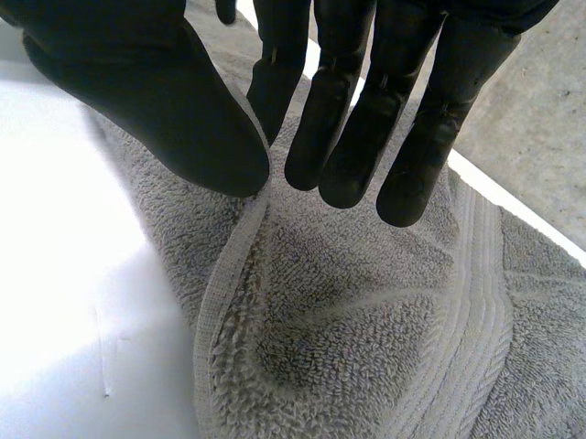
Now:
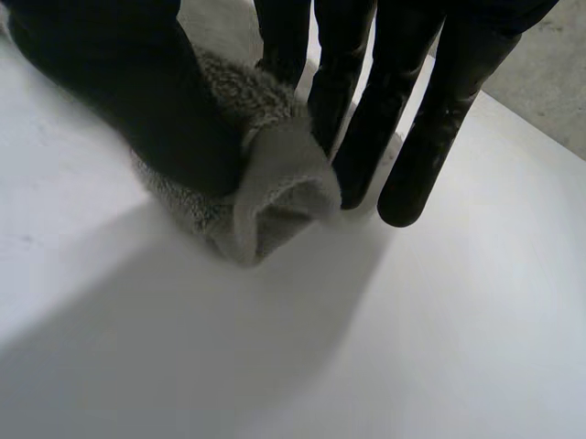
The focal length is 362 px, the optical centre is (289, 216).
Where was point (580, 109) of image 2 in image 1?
out of view
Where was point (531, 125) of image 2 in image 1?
out of view
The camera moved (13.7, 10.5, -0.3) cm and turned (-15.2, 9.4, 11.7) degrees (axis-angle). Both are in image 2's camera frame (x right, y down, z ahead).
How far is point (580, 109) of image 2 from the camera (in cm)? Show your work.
In image 1: out of view, so can't triangulate
Depth by eye ~ 50.4 cm
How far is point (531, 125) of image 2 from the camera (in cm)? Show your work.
In image 1: out of view, so can't triangulate
Depth by eye ~ 53.8 cm
